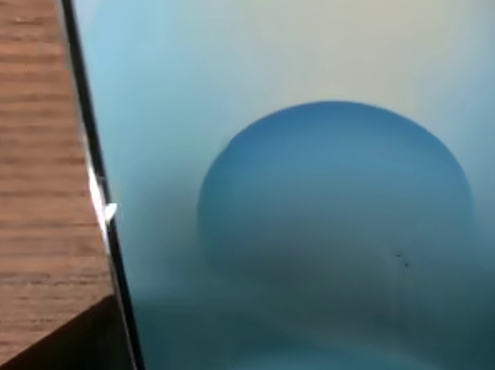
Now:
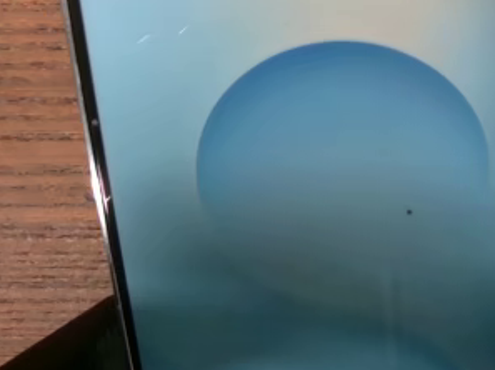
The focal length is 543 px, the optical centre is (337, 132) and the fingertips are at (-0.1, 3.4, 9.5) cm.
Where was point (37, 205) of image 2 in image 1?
[34, 255]
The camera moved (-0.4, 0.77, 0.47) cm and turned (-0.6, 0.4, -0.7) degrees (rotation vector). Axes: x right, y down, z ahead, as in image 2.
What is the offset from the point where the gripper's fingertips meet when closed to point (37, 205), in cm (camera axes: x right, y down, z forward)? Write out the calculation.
Match in image 1: (34, 255)
Lens distortion: small
Corrected for the turn = (34, 255) rotated by (0.6, -0.4, 0.7) degrees = (28, 246)
Shift in y = 246 - 205 = 41 px
Pixels from centre = 246 - 132 = 114 px
Depth = (focal length * move down - pixels from centre * move ahead) / shift = (543 * 0.77 - 114 * 0.47) / 41 = (418.11 - 53.58) / 41 = 364.53 / 41 = 8.9 cm
Right of the camera = (x - centre x) * depth / focal length = (37 - 337) * 8.9 / 543 = -4.9 cm
Down from the camera = (y - centre y) * depth / focal length = (205 - 132) * 8.9 / 543 = 1.2 cm
Offset = (right, down, depth) - fingertips = (-4.9, 1.2, 8.9) - (-0.1, 3.4, 9.5) = (-4.8, -2.2, -0.6) cm
Would the fingertips close on that exact spot? no
